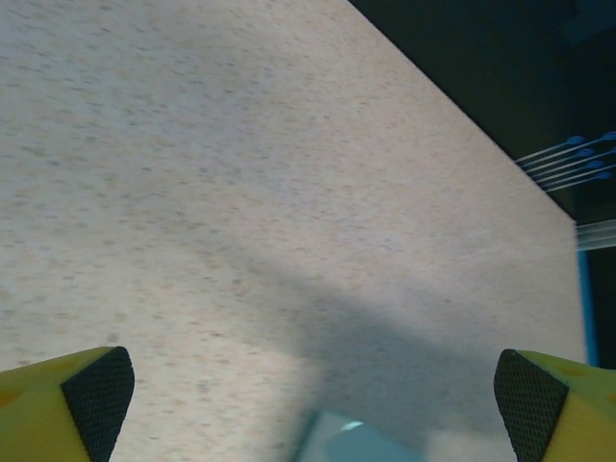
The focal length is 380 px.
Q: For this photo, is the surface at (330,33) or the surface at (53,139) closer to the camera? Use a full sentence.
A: In the depth comparison of the surface at (330,33) and the surface at (53,139), the closer one is the surface at (53,139).
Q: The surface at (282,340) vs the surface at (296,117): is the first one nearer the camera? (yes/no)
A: yes
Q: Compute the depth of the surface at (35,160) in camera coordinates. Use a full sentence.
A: The image puts the surface at (35,160) at a depth of 20.8 centimeters.
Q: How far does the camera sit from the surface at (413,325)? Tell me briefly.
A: The surface at (413,325) is at a depth of 37.2 centimeters.
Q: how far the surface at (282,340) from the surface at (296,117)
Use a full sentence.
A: The surface at (282,340) and the surface at (296,117) sit about 19.1 centimeters from each other.
